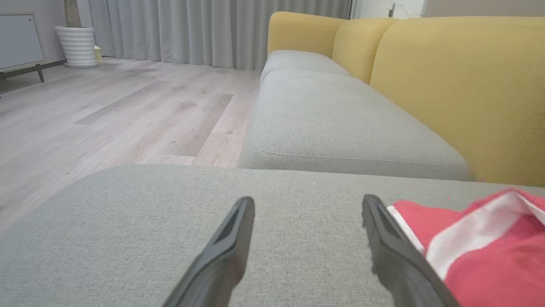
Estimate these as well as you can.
Between the garment at 512,280 and the spot at pixel 159,283, the nearer to the camera turns out to be the garment at 512,280.
The straight-line distance between the spot at pixel 159,283 and the garment at 512,280 is 272 mm.
In this photo, of the spot at pixel 541,185 and the spot at pixel 316,66, the more distant one is the spot at pixel 316,66.
In this image, the depth of the spot at pixel 317,174 is roughly 440 mm.
The depth at the spot at pixel 47,103 is 1899 mm.
Straight-line distance, the spot at pixel 316,66 to the spot at pixel 47,103: 1742 mm.
From the camera's viewpoint, the farther of the spot at pixel 482,146 and the spot at pixel 146,277 is the spot at pixel 482,146.
